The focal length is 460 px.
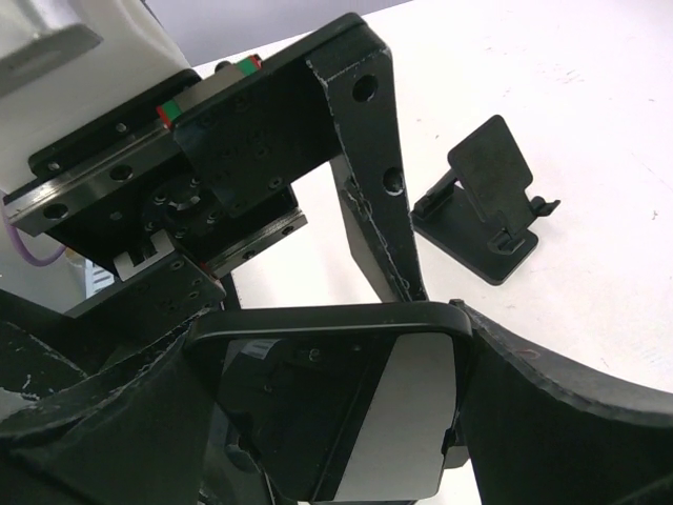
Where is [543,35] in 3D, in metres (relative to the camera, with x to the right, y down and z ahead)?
(0.290, -0.305, 0.635)

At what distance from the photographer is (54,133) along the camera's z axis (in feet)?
0.388

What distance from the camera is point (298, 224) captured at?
201 mm

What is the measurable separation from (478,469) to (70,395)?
9.9 centimetres

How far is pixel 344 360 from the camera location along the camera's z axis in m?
0.110

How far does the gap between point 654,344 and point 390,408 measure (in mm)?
357

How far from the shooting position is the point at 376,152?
0.138m

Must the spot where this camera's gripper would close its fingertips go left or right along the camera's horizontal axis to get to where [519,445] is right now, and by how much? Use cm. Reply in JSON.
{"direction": "right", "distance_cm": 4.0}

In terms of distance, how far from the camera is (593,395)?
3.11 inches

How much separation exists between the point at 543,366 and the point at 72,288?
0.487 metres

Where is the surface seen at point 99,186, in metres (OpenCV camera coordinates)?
(-0.068, -0.019, 0.129)

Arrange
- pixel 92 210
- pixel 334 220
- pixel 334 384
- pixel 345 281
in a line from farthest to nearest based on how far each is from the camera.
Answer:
pixel 334 220, pixel 345 281, pixel 92 210, pixel 334 384

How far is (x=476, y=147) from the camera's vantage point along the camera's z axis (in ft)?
1.194

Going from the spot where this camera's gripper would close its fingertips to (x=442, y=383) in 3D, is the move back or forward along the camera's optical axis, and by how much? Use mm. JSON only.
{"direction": "back", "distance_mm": 33}

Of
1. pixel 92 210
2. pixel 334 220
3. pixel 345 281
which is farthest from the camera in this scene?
pixel 334 220

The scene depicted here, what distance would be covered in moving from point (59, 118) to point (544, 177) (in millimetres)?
477

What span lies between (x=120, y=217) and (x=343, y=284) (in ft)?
0.979

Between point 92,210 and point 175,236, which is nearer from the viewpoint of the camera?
point 92,210

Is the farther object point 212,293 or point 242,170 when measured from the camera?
point 212,293

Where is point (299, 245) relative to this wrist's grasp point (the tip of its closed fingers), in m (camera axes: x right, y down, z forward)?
(-0.037, -0.026, 0.316)

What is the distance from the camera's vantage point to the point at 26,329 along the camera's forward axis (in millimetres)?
121

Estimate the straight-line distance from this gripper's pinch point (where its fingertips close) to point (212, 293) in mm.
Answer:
55

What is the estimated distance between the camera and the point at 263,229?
19.0 centimetres

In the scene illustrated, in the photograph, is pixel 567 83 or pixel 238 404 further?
pixel 567 83

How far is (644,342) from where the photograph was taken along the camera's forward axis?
37.4 centimetres

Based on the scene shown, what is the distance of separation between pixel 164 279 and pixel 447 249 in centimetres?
32.5

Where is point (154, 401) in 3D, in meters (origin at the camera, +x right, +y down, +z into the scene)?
(-0.033, 0.027, 0.081)
